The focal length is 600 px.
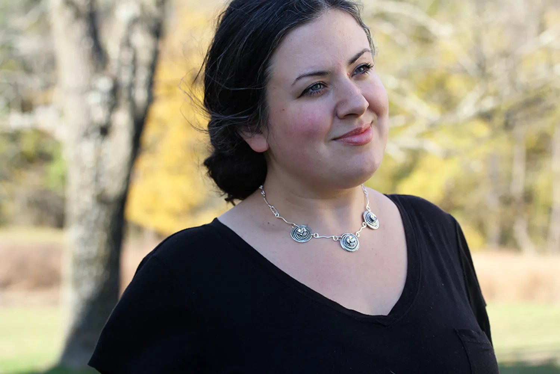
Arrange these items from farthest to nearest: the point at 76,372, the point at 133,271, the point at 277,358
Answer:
the point at 133,271 → the point at 76,372 → the point at 277,358

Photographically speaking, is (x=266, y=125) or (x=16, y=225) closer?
(x=266, y=125)

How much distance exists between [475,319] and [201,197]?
610 inches

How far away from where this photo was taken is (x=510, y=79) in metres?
7.12

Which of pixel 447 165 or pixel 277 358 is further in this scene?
pixel 447 165

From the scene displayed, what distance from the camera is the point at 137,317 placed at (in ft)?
5.27

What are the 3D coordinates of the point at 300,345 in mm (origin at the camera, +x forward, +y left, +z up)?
(1508, -51, -397)

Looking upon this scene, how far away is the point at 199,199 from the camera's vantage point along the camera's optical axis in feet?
56.5

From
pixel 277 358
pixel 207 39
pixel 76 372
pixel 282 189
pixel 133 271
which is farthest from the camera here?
pixel 133 271

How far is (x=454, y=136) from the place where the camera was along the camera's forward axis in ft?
42.0

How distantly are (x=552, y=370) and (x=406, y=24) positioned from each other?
24.4 ft

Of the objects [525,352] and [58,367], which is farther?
[525,352]

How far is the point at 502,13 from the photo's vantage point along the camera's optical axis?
795 centimetres

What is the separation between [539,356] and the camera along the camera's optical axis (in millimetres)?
7039

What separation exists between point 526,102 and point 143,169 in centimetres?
1115

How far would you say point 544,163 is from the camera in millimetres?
21203

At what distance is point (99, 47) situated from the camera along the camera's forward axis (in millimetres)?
6023

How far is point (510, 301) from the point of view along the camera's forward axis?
1452 centimetres

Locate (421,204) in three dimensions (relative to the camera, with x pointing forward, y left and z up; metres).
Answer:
(1.98, -0.47, -0.06)

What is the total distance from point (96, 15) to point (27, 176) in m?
20.3

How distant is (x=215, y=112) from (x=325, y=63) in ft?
1.49

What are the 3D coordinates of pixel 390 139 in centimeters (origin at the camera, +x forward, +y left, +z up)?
(893, -164, 71)

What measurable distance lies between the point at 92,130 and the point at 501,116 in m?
4.68
